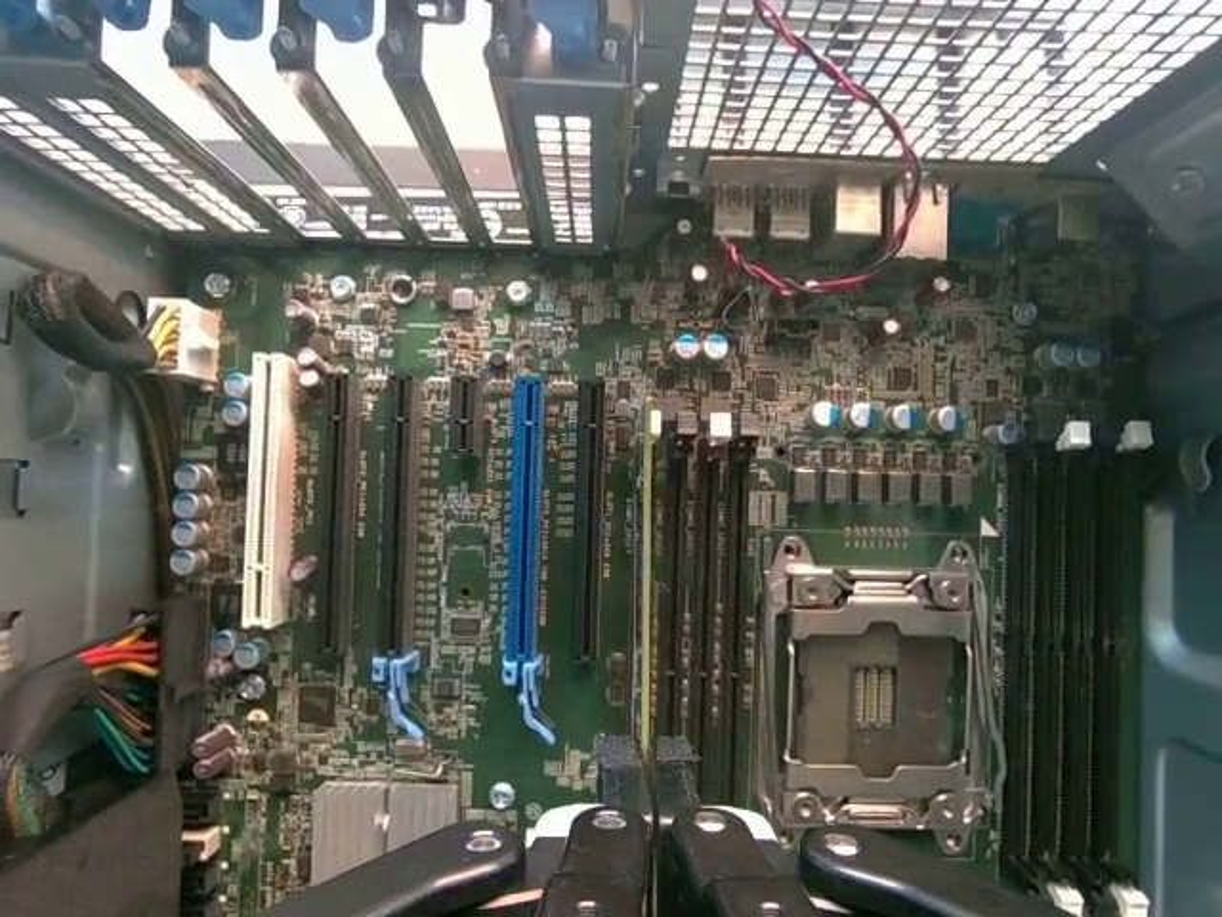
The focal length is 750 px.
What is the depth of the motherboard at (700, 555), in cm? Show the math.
Actual span ≈ 27.3 cm
Edges: (183, 586), (1006, 537)
Apparent span = √((1006 - 183)² + (586 - 537)²) = 824 px
Distance from the camera = focal length · actual span / apparent span = 750 · 27.3 / 824 = 24.8 cm
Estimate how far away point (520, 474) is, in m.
0.243
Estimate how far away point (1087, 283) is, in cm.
25.4
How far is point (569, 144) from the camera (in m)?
0.169
